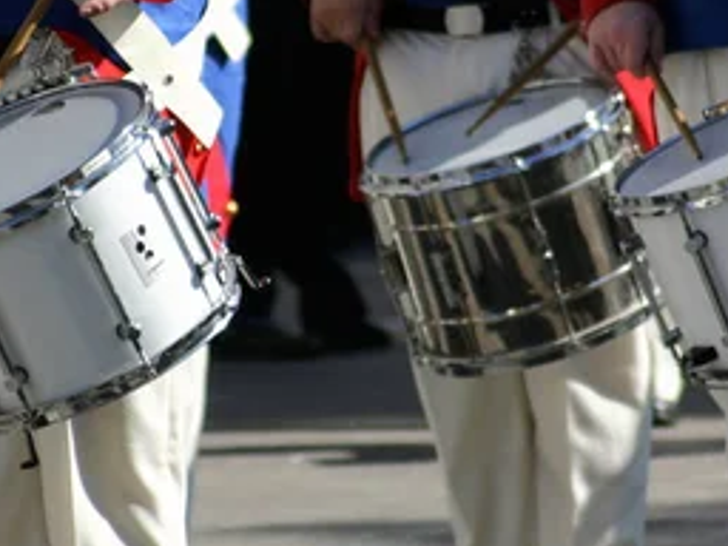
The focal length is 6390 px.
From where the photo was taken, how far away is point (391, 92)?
12.3 meters

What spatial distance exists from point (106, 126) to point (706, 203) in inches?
43.9

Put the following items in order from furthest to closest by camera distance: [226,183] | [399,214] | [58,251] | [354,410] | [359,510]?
[354,410] → [359,510] → [399,214] → [226,183] → [58,251]

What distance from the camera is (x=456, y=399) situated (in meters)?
12.2

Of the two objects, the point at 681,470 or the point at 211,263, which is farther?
the point at 681,470

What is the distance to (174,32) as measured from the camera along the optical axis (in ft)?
30.0

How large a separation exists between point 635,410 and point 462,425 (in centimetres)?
35

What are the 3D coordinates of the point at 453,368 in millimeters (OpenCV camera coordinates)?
(162, 172, 11534)

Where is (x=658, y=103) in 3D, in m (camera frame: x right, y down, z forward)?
(0.46, -0.27, 10.09)

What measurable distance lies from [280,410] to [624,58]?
444 inches

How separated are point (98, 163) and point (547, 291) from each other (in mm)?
3223

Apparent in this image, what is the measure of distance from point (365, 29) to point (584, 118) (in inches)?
39.6

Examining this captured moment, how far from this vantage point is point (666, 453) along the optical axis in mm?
18403

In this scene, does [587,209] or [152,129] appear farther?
[587,209]

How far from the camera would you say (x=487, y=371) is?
11.5 metres

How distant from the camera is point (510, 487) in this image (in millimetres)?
12192

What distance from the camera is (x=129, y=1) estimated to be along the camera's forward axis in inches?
349

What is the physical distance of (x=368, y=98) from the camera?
40.7 ft

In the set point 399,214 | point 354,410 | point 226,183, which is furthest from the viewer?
point 354,410

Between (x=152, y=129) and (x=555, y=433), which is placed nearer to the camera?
(x=152, y=129)

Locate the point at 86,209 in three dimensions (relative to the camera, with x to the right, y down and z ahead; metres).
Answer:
(-0.35, -0.08, 8.14)

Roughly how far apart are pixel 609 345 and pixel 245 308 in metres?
12.2

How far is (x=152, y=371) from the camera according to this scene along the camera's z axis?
825 centimetres
